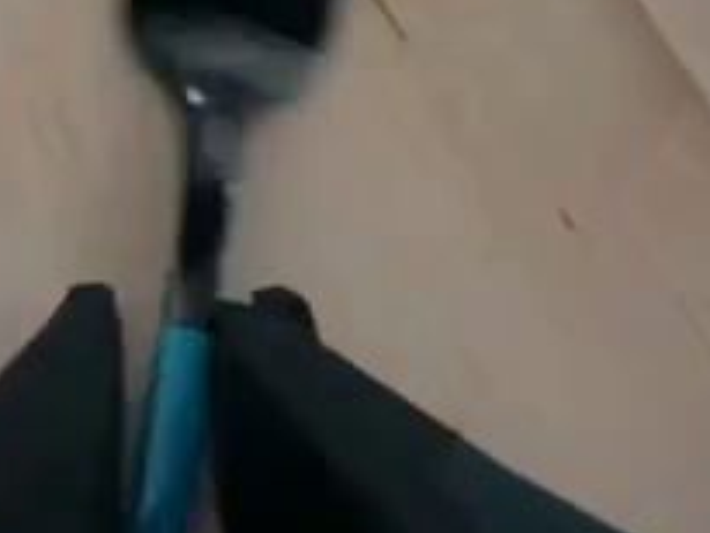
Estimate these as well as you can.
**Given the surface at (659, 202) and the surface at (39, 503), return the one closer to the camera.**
The surface at (39, 503).

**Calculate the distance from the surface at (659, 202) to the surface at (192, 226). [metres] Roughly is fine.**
Approximately 0.05 m.

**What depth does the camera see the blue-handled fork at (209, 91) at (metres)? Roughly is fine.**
Approximately 0.10 m.

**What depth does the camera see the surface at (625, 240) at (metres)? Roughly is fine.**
Approximately 0.11 m.

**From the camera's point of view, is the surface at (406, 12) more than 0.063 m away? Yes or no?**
Yes.

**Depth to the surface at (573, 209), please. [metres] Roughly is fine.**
Approximately 0.11 m.

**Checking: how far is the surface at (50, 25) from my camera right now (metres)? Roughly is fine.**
Approximately 0.10 m.

